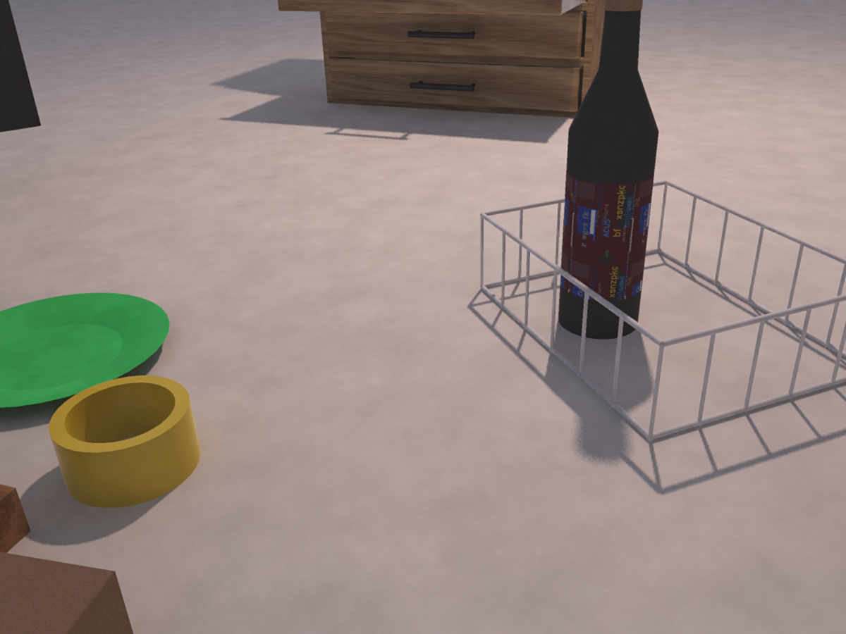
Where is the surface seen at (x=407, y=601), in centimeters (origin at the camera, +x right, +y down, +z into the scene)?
(-0.9, 16.8, 46.1)

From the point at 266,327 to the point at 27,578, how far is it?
1.268 feet

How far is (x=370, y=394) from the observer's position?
65.8 centimetres

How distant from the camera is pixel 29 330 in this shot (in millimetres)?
768

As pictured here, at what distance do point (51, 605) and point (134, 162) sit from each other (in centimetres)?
103.9

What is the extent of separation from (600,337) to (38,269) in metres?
0.649

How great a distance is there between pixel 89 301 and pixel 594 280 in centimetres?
50.7

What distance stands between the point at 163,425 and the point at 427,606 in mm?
224

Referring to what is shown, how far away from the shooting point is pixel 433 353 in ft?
2.347

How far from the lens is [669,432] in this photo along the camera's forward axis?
0.592m

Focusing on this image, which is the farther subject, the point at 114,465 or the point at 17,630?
the point at 114,465

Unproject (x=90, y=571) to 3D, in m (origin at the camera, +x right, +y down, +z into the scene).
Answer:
(-0.175, 0.134, 0.411)

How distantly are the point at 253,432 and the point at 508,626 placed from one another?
0.265m

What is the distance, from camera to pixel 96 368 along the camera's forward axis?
2.308 ft

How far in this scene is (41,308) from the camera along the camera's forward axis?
2.601 ft

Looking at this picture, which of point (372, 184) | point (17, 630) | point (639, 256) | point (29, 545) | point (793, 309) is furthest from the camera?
point (372, 184)

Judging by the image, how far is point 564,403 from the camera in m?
0.637

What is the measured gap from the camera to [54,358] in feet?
2.364

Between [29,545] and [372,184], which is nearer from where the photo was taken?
[29,545]

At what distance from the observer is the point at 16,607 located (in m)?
0.391

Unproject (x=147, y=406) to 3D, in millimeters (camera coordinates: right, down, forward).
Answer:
(-213, 69, 606)

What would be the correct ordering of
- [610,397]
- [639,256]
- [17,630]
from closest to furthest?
[17,630] < [610,397] < [639,256]

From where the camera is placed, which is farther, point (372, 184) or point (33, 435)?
point (372, 184)
